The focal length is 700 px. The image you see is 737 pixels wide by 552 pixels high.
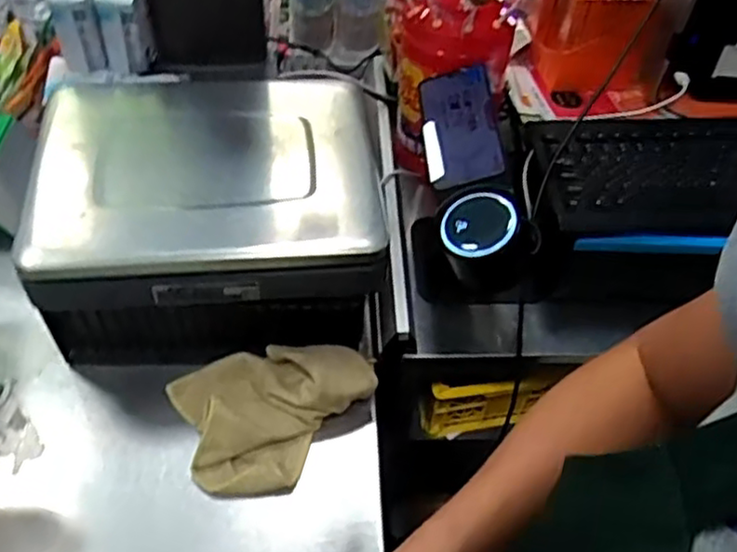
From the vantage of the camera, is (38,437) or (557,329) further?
(557,329)

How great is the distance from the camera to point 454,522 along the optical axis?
381 millimetres

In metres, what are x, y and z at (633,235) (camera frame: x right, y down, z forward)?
(0.271, -0.042, 0.717)

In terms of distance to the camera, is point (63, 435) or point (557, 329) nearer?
point (63, 435)

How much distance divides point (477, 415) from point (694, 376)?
1.704ft

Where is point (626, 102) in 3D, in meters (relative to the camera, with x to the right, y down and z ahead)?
(0.334, -0.223, 0.914)

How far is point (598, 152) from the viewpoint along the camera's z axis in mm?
778

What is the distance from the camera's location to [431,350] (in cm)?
73.3

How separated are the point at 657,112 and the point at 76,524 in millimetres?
768

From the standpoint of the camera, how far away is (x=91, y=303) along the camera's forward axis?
2.133ft

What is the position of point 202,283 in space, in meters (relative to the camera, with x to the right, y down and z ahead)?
(-0.149, 0.007, 0.638)

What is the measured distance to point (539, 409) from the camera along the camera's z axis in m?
0.433

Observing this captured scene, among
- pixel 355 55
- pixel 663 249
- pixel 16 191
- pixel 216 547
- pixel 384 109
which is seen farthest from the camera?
pixel 355 55

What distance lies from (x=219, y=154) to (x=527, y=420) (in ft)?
1.392

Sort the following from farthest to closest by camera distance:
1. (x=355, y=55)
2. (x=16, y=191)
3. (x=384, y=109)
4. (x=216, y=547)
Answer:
(x=355, y=55) > (x=384, y=109) > (x=16, y=191) > (x=216, y=547)

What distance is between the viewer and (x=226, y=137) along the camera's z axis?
722 millimetres

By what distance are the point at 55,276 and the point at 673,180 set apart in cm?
62.7

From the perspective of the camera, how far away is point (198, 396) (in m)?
0.714

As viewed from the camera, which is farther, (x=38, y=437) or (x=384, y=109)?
(x=384, y=109)

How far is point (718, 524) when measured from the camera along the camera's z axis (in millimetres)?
225

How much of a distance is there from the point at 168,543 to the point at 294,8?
0.776m

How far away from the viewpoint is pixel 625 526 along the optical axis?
26.5 centimetres

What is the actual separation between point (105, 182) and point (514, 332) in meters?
0.442
